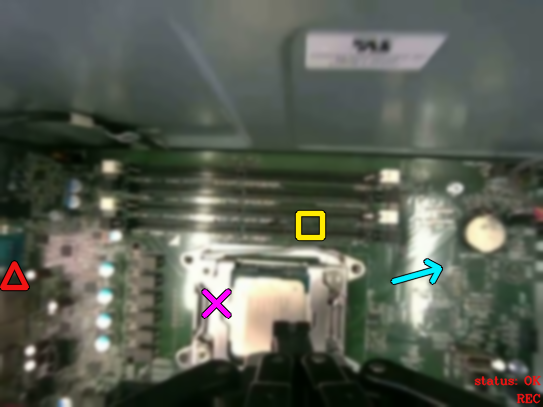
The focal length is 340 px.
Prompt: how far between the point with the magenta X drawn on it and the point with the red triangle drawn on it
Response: 4.8 in

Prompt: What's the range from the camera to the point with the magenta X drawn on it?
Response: 7.3 in

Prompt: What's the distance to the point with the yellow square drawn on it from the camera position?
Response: 7.4 in

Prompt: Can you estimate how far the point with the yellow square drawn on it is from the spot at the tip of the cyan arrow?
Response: 2.9 in

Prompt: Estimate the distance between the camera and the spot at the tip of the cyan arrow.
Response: 7.2 in

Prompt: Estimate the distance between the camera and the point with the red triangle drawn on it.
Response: 7.7 in

